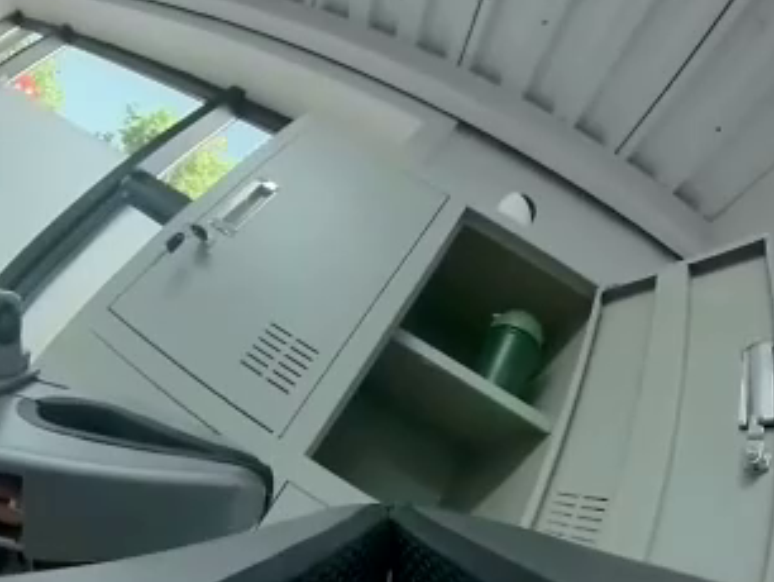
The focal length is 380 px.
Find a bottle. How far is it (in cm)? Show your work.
Pixel: (517, 345)
Endpoints: (483, 344), (542, 359)
Size in pixels = √((542 - 483)² + (359 - 344)²) = 61 px
True size ≈ 9.4 cm
Distance from the camera = focal length · true size / size in pixels = 380 · 9.4 / 61 = 58.6 cm
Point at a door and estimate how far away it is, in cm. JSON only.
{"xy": [696, 403], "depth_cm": 30.6}
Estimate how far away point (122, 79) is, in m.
1.639
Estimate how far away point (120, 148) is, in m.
1.409
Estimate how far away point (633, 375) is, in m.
0.398
